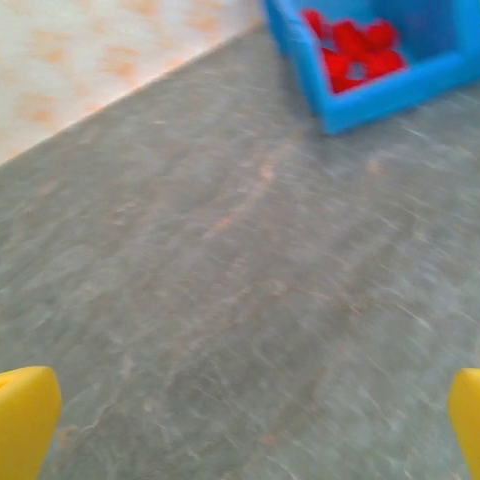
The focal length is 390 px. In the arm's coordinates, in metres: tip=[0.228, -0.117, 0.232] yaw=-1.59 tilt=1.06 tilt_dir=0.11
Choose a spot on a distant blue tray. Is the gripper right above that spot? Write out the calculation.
Distant blue tray: pixel (393, 90)
Where the gripper would land: (331, 465)
Offset right in the picture ≈ 0.100 m
Offset up in the picture ≈ 0.306 m
Picture right, in the arm's axes = (cos(yaw), sin(yaw)) = (cos(-1.59), sin(-1.59)) = (-0.019, -1.000)
Picture up, in the arm's axes = (-sin(yaw), cos(yaw)) = (1.000, -0.019)
Move = offset right · picture right + offset up · picture up = 0.100 · (-0.019, -1.000) + 0.306 · (1.000, -0.019) = (0.304, -0.106) m
Goal = tip + move = (0.228, -0.117) + (0.304, -0.106) = (0.532, -0.223) m
Distance to move = √(0.304² + (-0.106)²) = 0.322 m
Lined up (within 0.02 m)? 0.322 ≥ 0.02, so no
